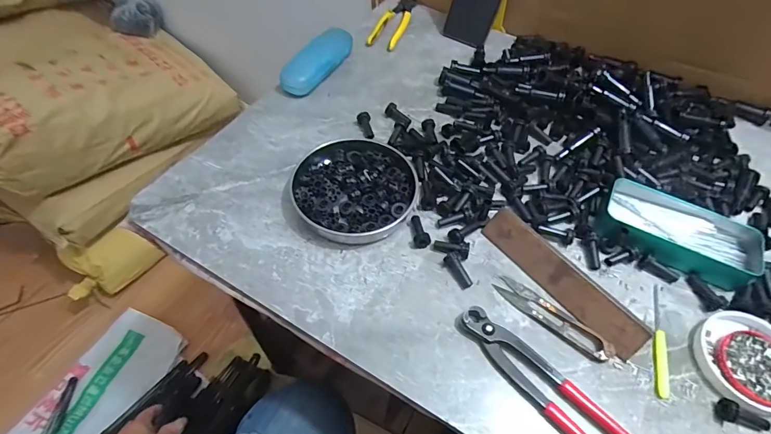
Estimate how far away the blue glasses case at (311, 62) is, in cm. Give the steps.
Opposite edges: (283, 91), (347, 31)
Physical span across the line of sight ≈ 12.7 cm
Apparent span = √((347 - 283)² + (91 - 31)²) = 88 px
Focal length ≈ 410 px
Depth = focal length × physical span / apparent span = 410 × 12.7 / 88 = 59.2 cm
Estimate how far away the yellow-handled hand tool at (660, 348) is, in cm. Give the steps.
Opposite edges: (656, 284), (662, 399)
Physical span across the line of sight ≈ 11.0 cm
Apparent span = √((662 - 656)² + (399 - 284)²) = 115 px
Depth = focal length × physical span / apparent span = 410 × 11.0 / 115 = 39.2 cm
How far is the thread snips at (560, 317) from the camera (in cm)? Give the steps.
Opposite edges: (497, 277), (622, 362)
Physical span across the line of sight ≈ 14.5 cm
Apparent span = √((622 - 497)² + (362 - 277)²) = 151 px
Depth = focal length × physical span / apparent span = 410 × 14.5 / 151 = 39.4 cm
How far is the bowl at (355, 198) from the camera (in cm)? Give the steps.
Opposite edges: (290, 191), (420, 191)
Physical span across the line of sight ≈ 14.8 cm
Apparent span = 420 - 290 = 130 px
Depth = focal length × physical span / apparent span = 410 × 14.8 / 130 = 46.7 cm
